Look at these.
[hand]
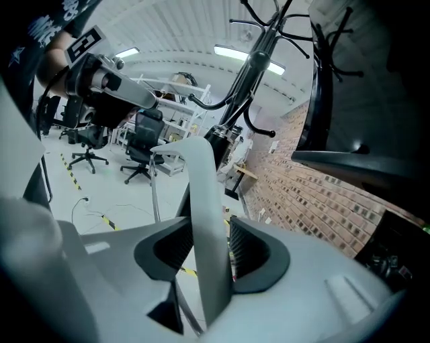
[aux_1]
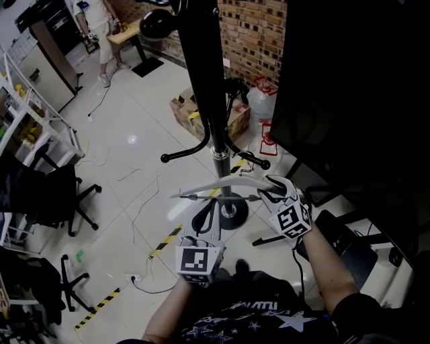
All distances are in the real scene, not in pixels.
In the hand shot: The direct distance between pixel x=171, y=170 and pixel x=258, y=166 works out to 2.0 m.
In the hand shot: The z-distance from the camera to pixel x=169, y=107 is 2.2 m.
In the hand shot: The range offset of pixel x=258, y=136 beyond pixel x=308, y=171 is 2.2 m.
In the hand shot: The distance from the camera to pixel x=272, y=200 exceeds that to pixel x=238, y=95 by 1.1 m.
